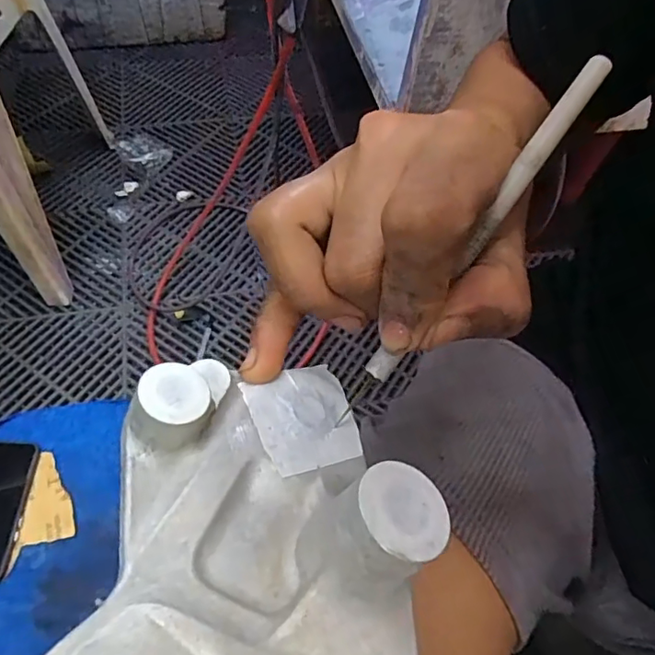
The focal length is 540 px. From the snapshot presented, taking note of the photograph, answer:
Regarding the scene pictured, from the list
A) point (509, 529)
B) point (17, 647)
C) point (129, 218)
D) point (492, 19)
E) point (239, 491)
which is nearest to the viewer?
point (239, 491)

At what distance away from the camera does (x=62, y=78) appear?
1012 mm

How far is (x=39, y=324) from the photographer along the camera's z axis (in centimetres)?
73.2

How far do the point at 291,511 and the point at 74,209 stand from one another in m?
0.84

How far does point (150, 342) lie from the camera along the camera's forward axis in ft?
2.38

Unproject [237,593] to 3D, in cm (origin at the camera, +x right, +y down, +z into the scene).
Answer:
(-2.2, 6.5, 13.5)

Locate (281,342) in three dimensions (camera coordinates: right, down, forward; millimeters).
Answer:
(-15, 5, 177)

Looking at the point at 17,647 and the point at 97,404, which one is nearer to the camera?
the point at 17,647

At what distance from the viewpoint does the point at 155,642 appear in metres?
0.12

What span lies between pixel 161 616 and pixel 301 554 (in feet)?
0.12

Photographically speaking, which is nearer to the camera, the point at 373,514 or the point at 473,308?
the point at 373,514

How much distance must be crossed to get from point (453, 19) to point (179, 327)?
1.684ft

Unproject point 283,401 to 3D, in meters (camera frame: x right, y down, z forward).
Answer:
(-0.014, 0.023, 0.172)

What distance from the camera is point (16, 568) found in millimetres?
569

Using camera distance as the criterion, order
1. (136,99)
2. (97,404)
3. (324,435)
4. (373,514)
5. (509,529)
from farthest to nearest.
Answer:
(136,99) > (97,404) > (509,529) > (324,435) > (373,514)

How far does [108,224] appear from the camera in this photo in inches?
33.03

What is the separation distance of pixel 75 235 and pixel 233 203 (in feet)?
0.83

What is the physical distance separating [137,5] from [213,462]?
115.7 centimetres

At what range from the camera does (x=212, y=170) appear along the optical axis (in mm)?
926

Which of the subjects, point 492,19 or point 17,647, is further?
point 17,647

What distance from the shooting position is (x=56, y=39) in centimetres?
71.6

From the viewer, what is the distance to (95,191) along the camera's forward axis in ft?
2.88

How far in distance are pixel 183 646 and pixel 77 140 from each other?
1.00m
